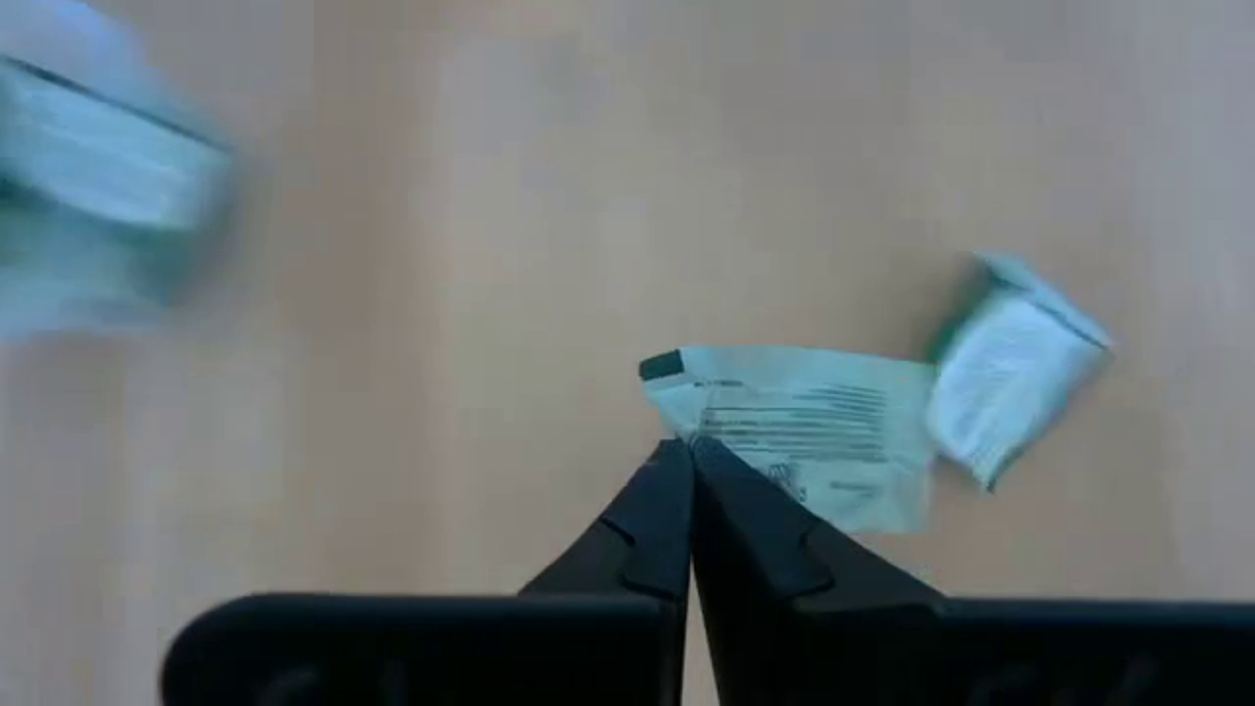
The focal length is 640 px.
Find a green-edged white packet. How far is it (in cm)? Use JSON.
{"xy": [1022, 346], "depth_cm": 15.7}
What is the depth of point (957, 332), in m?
0.160
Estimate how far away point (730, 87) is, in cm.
17.5
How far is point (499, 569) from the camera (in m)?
0.168
